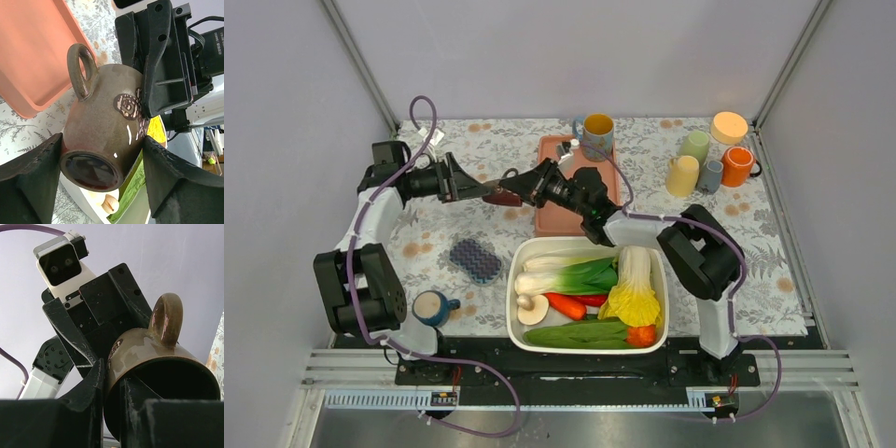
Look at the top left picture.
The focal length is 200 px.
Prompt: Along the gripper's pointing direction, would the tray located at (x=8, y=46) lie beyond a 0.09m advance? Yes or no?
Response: yes

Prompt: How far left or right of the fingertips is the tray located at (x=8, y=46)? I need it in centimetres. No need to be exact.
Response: 15cm to the left

